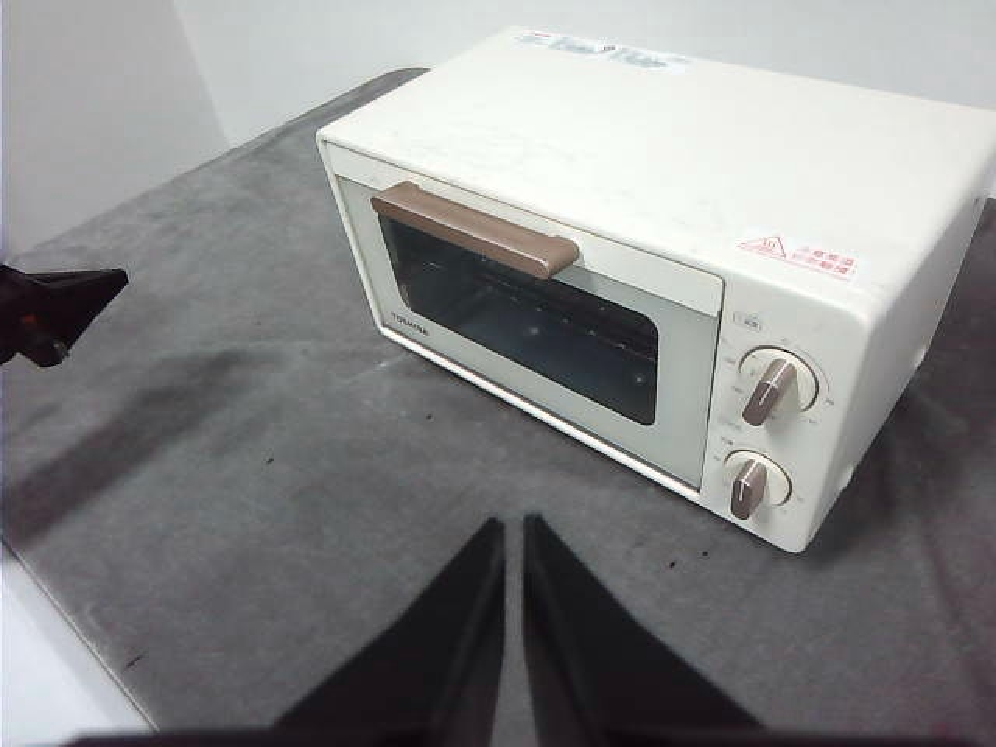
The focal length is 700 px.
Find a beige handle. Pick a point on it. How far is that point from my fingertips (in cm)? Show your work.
Where the fingertips would meet: at (515, 539), depth ≈ 12.3 cm
Beige handle: at (475, 229), depth ≈ 38.2 cm
Forward = object depth - fingertip depth = 38.2 - 12.3 = 25.9 cm
Right of the fingertips ≈ -2.0 cm
Down from the fingertips ≈ -10.7 cm
Straight-line distance = √(forward² + right² + down²) = √(25.9² + (-2.0)² + (-10.7)²) = 28.1 cm
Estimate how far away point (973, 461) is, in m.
0.462
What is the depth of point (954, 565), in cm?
41.3
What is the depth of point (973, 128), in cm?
37.2
